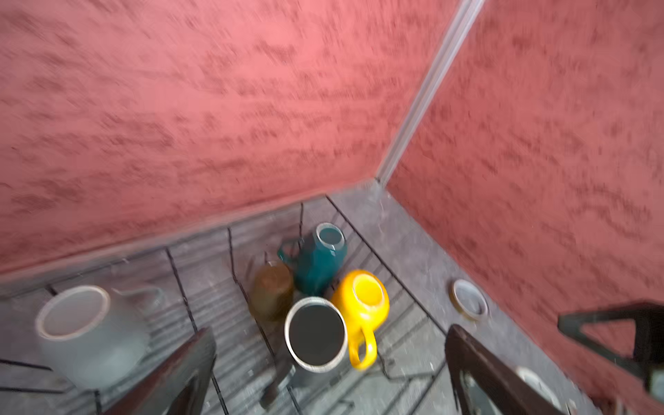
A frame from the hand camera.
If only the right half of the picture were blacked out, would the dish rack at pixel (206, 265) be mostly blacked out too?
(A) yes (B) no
(B)
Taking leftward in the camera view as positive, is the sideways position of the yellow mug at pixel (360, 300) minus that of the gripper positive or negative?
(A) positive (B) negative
(B)
